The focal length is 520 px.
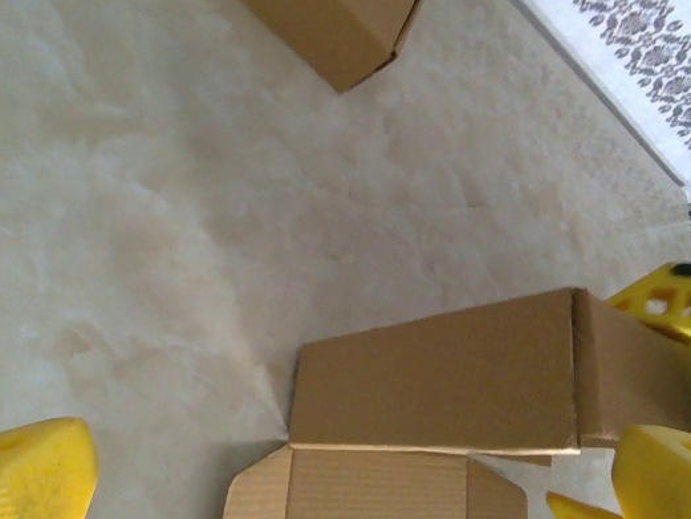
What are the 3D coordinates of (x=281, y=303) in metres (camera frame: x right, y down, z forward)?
(-0.034, 0.023, 0.282)

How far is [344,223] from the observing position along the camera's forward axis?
1.054 feet

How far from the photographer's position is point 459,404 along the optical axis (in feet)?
0.611

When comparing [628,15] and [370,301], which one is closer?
[370,301]

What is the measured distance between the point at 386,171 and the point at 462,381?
0.197 meters

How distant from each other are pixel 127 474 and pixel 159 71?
190 millimetres

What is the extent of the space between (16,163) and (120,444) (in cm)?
12.3

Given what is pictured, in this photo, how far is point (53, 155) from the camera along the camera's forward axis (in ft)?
0.730

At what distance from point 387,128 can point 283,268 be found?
14.0cm

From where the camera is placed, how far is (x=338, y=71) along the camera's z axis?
32.6 cm

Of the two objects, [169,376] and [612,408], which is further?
[169,376]

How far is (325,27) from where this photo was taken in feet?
0.991

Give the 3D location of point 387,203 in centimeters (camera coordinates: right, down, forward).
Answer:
(2.8, -3.7, 35.0)

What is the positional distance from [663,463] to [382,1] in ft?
0.965

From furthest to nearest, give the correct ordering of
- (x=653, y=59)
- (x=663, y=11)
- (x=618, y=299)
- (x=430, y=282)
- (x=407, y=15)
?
(x=653, y=59)
(x=663, y=11)
(x=430, y=282)
(x=407, y=15)
(x=618, y=299)

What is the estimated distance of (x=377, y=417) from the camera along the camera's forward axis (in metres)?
0.217

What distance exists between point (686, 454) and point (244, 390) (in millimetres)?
210

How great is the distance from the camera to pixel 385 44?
0.302 metres

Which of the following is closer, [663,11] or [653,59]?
[663,11]

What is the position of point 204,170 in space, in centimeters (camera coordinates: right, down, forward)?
(-7.2, -4.6, 26.8)

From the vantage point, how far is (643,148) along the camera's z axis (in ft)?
2.306

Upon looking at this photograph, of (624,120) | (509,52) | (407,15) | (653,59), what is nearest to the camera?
(407,15)

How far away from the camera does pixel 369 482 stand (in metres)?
0.294
